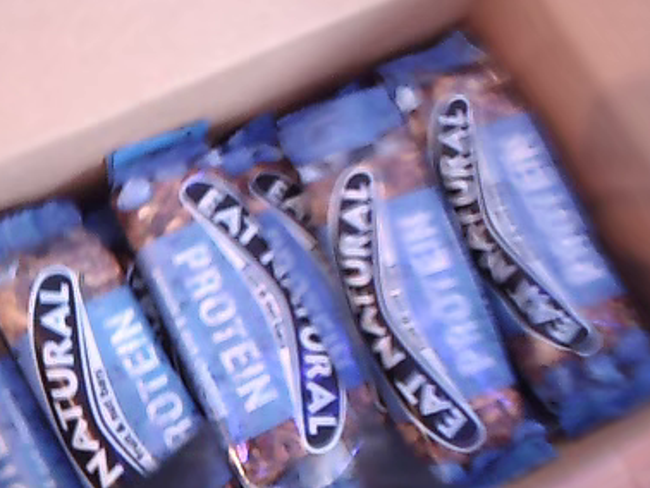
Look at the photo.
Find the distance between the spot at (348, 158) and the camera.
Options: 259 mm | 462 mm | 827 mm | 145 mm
259 mm
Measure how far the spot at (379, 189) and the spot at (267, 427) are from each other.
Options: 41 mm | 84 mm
84 mm
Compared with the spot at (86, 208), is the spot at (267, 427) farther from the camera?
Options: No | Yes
No
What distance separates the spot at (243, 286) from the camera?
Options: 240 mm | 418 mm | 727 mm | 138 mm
240 mm
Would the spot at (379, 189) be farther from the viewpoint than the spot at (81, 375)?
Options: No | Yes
Yes
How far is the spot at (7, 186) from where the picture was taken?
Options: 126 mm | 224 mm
224 mm
